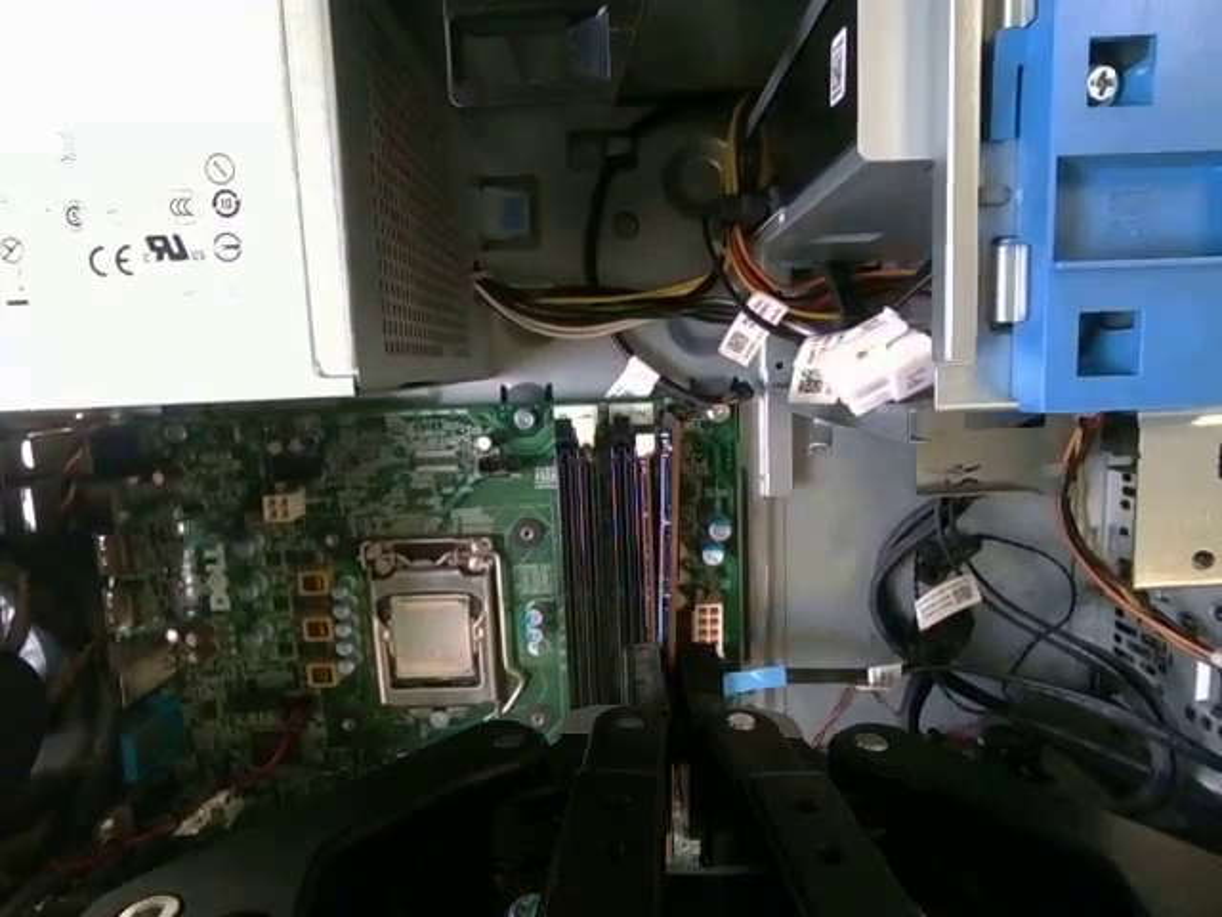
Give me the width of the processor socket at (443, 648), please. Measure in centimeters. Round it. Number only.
5
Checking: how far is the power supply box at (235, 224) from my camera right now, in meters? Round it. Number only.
0.13
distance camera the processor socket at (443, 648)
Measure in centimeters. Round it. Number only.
29
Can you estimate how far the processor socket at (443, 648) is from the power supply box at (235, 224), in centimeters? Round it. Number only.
19
